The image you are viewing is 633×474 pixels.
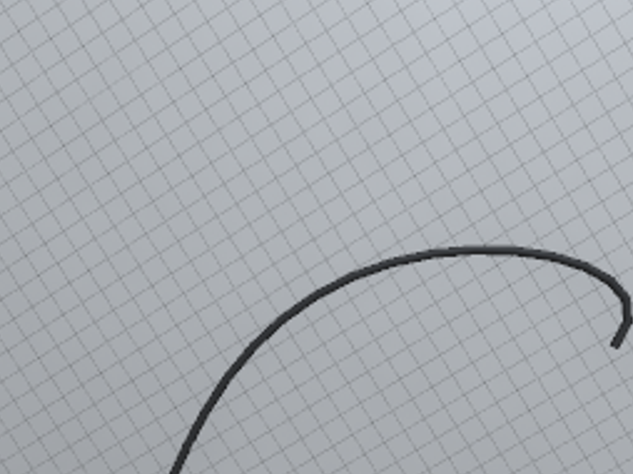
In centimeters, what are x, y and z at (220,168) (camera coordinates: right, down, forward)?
(-4.8, -3.4, 35.7)

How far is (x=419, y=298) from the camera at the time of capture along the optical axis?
344mm

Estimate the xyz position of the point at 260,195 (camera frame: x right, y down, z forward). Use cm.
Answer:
(-2.8, -2.0, 35.4)

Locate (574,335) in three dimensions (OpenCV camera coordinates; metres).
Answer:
(0.129, 0.049, 0.336)

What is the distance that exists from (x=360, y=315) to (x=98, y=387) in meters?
0.141

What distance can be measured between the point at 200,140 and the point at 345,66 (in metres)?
0.081

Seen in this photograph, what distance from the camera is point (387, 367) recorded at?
345 mm

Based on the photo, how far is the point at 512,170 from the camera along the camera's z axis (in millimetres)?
342

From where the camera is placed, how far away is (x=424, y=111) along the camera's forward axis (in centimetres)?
34.8

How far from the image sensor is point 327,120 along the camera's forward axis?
353mm

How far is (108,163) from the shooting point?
36.3 cm

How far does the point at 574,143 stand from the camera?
340mm

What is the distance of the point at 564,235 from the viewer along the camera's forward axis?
0.339 meters

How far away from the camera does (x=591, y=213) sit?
0.338m
